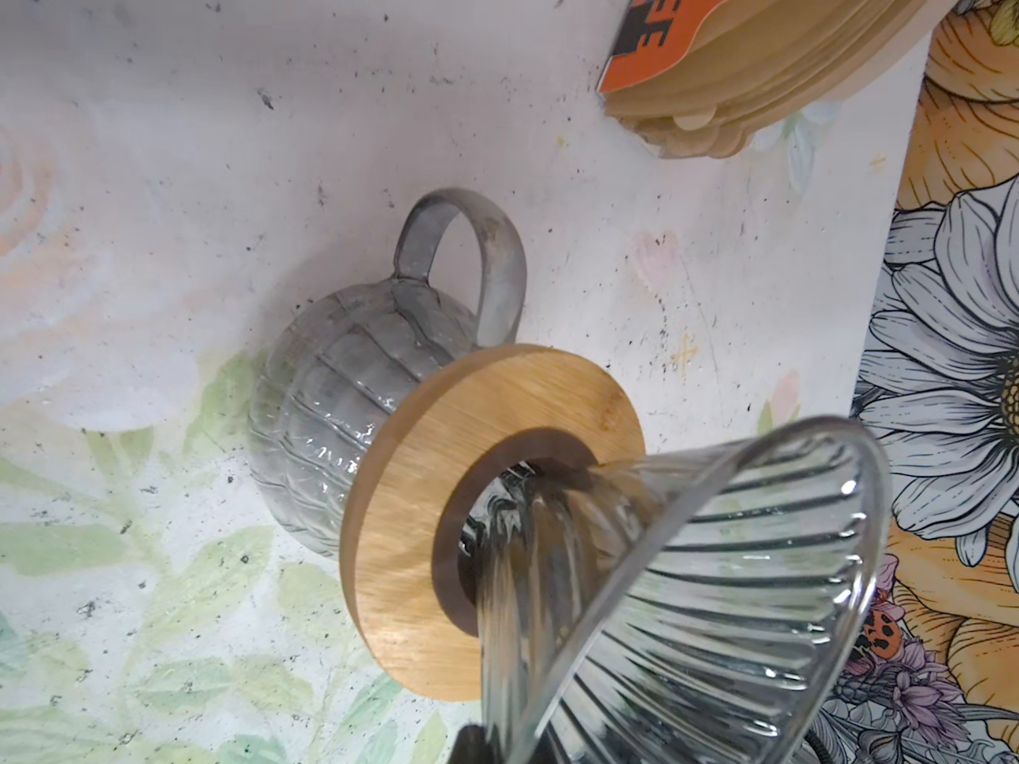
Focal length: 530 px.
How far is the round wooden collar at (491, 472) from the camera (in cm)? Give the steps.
Real size ≈ 8.8 cm
Edges: (371, 650), (572, 354)
Apparent size = √((572 - 371)² + (650 - 354)²) = 358 px
Depth = focal length · real size / apparent size = 530 · 8.8 / 358 = 13.0 cm
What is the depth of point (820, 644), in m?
0.130
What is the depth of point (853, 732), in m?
0.663
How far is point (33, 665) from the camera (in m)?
0.188
